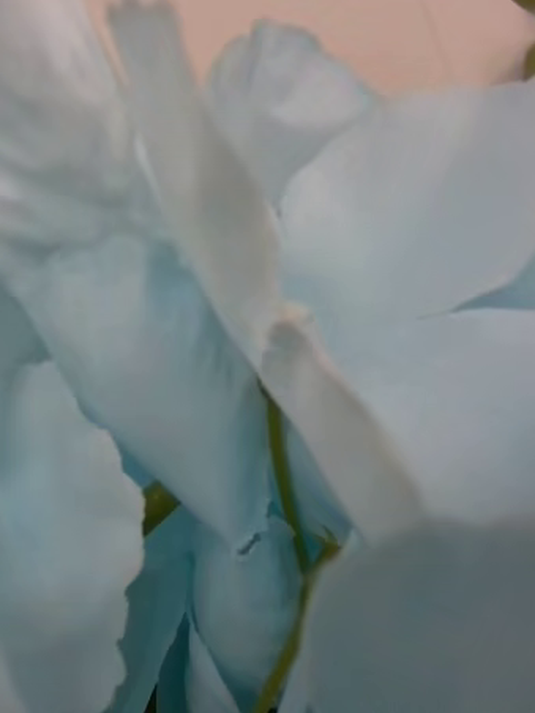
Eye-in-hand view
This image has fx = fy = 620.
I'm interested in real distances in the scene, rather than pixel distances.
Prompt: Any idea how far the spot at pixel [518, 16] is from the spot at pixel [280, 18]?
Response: Best guess: 14.3 centimetres.

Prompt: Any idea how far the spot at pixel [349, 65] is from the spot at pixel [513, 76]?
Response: Best guess: 9.7 centimetres.

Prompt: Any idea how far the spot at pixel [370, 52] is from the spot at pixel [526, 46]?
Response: Best guess: 9.5 centimetres.

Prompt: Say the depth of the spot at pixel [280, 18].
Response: Close to 36.6 centimetres.

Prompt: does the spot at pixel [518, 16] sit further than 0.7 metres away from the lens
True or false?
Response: False.

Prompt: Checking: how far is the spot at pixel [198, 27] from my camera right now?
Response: Looks like 35.8 centimetres.

